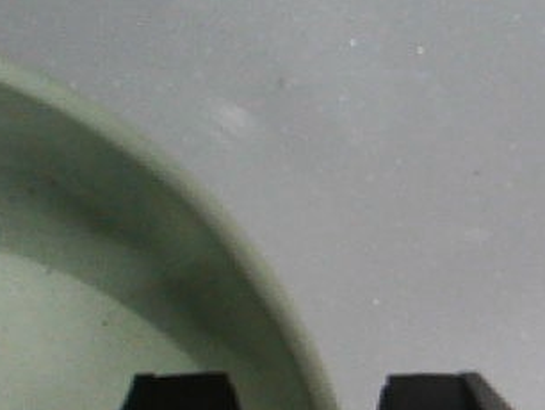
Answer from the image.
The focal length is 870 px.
For this image, determine the depth of the point at (x=421, y=357). (Unit: inches) Don't use digits. -> Seven inches.
What is the Euclidean distance between the point at (x=155, y=95) and the point at (x=435, y=157), in inches? Don't use digits. -> Two inches.
Check whether the distance from the camera to the point at (x=374, y=148) exceeds 3 inches. Return a boolean. -> True
In this picture, how far from the camera is the point at (x=134, y=81), in inches? Don't use digits. -> Seven inches.
the depth at the point at (x=435, y=157), in inches? Don't use digits. -> Six inches.
Not the pixel distance, the real one: how far is the point at (x=374, y=148) from the point at (x=355, y=24), in inches? Don't use digits. -> One inch.
Estimate the real-world distance between the point at (x=134, y=81) and the point at (x=421, y=357). (Unit: inches) Don't use digits. -> Three inches.
